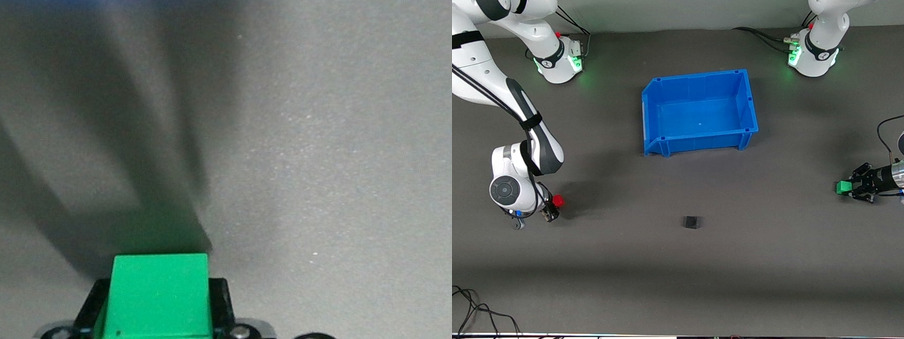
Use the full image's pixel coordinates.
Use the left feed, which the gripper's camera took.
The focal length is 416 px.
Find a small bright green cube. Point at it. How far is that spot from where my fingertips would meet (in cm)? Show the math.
Where the fingertips would meet: at (162, 320), depth: about 16.4 cm
Small bright green cube: at (157, 311), depth: about 13.5 cm
Ahead = object depth - fingertip depth = 13.5 - 16.4 = -2.9 cm
Right of the fingertips: about 0.0 cm
Down from the fingertips: about -1.4 cm
Straight-line distance = sqrt(ahead^2 + right^2 + down^2) = sqrt((-2.9)^2 + 0.0^2 + (-1.4)^2) = 3.2 cm
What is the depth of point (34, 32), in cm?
10.4
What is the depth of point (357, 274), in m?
0.170
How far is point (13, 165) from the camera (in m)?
0.128
